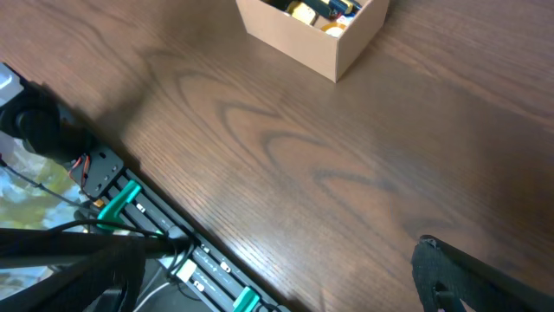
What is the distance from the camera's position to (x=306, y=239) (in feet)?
1.232

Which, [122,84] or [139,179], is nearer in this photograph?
[139,179]

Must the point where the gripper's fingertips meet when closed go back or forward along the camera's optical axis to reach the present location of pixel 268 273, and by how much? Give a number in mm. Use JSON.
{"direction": "forward", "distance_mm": 275}

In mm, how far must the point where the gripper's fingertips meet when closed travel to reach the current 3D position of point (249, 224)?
309

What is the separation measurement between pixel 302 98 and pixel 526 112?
0.308 meters

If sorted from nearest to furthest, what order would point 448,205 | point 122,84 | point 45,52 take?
point 448,205
point 122,84
point 45,52

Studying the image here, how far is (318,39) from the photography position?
0.376 metres

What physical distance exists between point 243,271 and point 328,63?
0.316 m

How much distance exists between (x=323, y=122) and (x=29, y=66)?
23.99 inches

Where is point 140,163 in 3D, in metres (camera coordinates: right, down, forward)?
(-0.218, 0.014, 0.456)

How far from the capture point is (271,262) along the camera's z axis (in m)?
0.374

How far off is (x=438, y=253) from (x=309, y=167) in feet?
1.070

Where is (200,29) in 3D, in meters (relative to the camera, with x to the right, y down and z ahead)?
(-0.139, -0.236, 0.526)

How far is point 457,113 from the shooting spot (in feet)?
1.295

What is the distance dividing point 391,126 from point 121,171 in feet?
1.347

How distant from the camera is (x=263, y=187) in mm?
408

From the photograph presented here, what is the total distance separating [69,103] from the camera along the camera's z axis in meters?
0.522

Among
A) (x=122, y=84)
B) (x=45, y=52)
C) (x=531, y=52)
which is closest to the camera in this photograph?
(x=531, y=52)

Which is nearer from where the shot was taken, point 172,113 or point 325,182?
point 325,182

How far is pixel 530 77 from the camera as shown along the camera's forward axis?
15.51 inches

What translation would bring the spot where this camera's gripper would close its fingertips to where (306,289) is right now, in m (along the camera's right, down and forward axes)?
(0.041, 0.137, 0.261)

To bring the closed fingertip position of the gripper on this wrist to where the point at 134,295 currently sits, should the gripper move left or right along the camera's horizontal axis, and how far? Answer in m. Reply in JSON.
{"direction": "left", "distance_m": 0.045}

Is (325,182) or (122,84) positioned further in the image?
(122,84)

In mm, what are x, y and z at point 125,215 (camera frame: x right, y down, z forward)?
(-220, 90, 414)

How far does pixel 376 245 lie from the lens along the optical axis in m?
0.359

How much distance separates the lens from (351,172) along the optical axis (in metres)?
0.393

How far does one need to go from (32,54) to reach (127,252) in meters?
0.719
